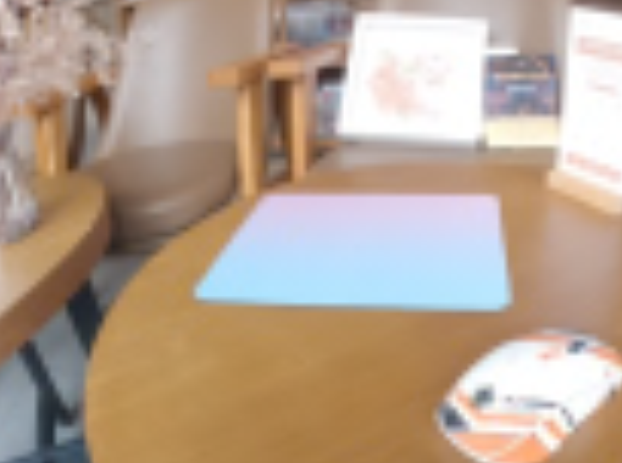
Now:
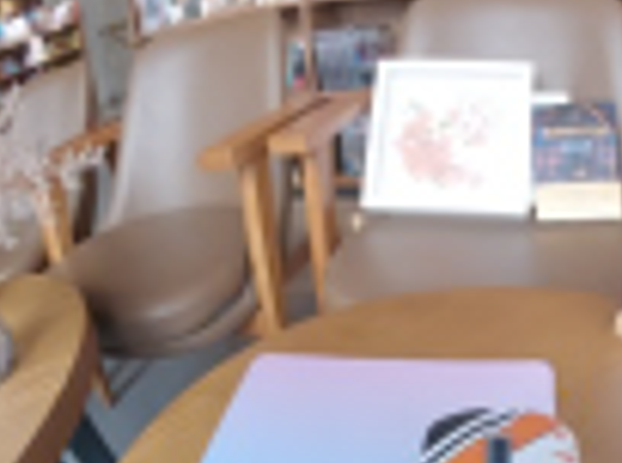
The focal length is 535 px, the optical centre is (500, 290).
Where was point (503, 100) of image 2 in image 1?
[461, 50]
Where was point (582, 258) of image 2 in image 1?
[522, 163]
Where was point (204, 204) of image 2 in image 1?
[190, 138]
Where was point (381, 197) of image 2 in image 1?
[354, 126]
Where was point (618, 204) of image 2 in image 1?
[556, 136]
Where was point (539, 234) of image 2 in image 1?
[487, 156]
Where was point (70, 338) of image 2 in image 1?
[91, 202]
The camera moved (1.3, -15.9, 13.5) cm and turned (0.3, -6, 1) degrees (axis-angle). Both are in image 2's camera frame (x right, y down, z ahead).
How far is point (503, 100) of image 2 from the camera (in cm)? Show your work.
In image 1: (461, 50)
Lens distortion: too large to triangulate
Depth by eye: about 90.4 cm
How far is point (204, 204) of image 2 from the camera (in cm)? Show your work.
In image 1: (190, 138)
Lens distortion: too large to triangulate
Depth by eye: about 101.4 cm
